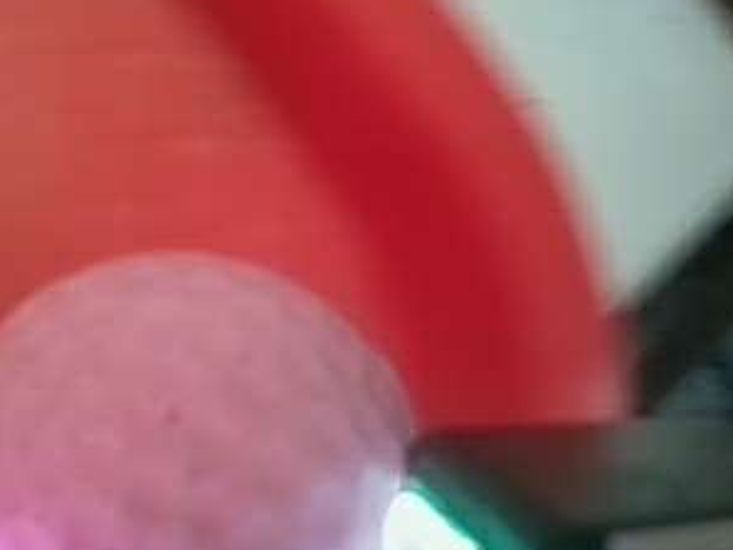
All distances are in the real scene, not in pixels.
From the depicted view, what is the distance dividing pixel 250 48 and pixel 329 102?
10 mm

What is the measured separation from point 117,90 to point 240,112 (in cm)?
1.3

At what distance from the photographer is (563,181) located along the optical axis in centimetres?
8.4

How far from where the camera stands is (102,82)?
3.20 inches

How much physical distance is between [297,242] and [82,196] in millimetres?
23

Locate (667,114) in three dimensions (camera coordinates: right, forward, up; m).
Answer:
(0.039, 0.113, 0.021)

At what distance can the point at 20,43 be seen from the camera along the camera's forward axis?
0.257 ft

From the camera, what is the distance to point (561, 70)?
10.7 cm

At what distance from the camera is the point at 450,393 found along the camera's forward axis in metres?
0.09

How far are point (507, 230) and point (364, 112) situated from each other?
0.02 metres

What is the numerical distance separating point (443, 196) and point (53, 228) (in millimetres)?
39

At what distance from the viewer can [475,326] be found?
8.8cm

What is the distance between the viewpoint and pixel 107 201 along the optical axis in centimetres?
8.1

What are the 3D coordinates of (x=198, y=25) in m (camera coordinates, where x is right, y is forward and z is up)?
(-0.017, 0.086, 0.027)

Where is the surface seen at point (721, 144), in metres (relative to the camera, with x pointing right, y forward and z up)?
(0.047, 0.116, 0.017)

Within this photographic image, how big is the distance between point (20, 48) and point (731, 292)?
3.59 inches

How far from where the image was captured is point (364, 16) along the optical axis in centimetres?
7.7

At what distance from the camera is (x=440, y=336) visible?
9.1 cm
